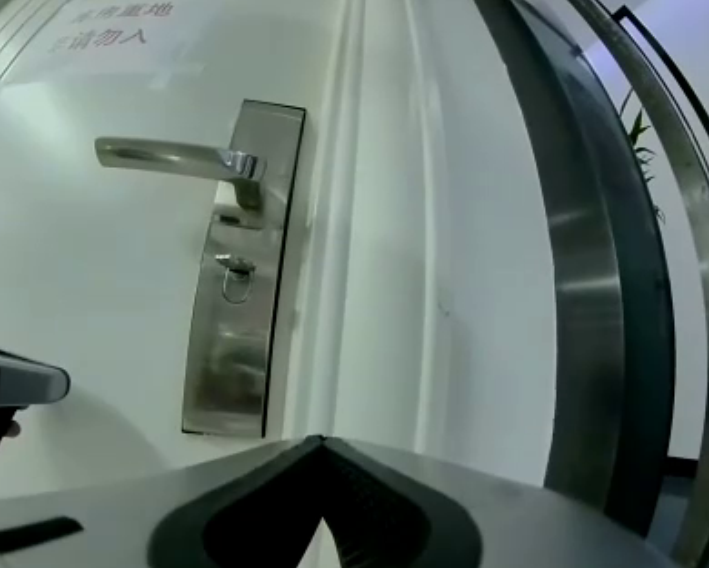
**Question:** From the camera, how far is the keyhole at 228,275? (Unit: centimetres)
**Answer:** 20.9cm

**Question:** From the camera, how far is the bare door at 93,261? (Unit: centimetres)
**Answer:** 18.2cm

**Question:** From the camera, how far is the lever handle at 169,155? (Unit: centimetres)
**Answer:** 16.3cm

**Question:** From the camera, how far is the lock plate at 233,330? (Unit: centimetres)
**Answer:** 20.3cm

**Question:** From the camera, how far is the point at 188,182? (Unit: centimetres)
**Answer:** 22.4cm

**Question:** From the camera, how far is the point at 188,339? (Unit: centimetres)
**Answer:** 19.9cm

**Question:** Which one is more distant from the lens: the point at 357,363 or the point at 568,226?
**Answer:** the point at 568,226

